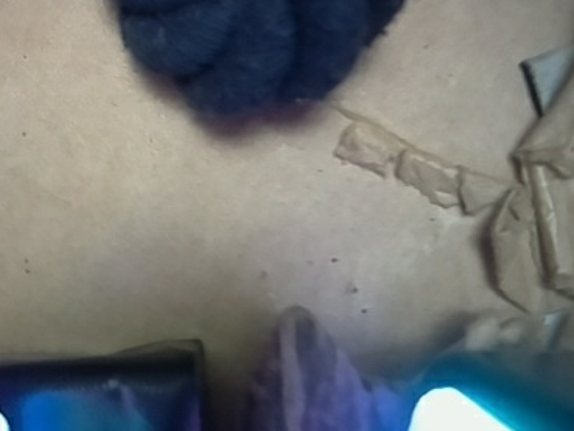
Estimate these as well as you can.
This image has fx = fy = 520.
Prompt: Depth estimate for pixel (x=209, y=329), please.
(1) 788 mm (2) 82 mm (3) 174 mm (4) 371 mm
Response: 2

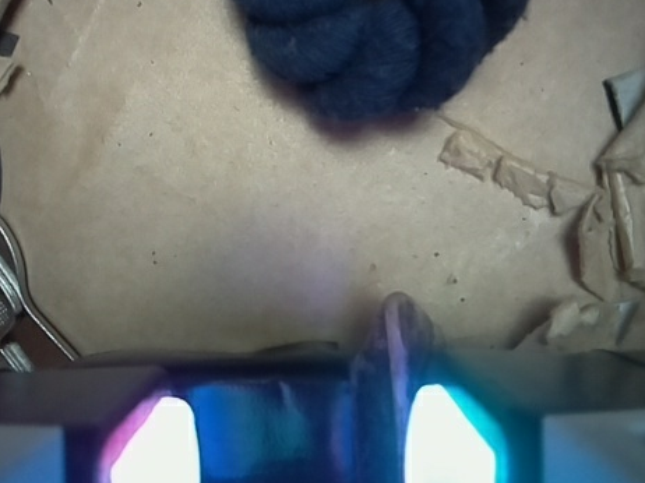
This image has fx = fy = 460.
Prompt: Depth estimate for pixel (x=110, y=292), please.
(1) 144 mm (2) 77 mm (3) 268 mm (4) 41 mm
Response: 2

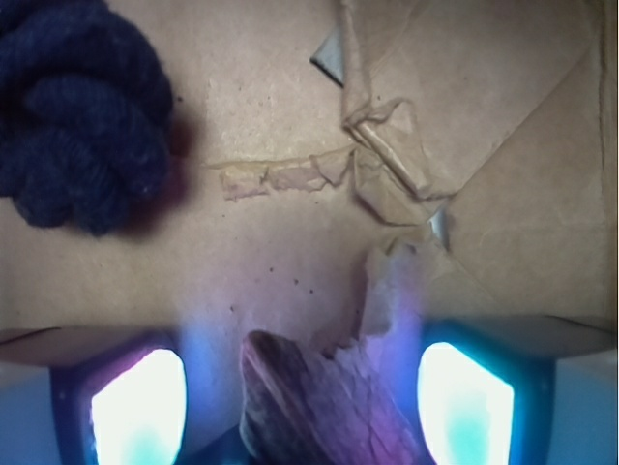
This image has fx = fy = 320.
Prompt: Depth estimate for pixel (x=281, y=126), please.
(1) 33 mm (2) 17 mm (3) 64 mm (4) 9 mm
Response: 3

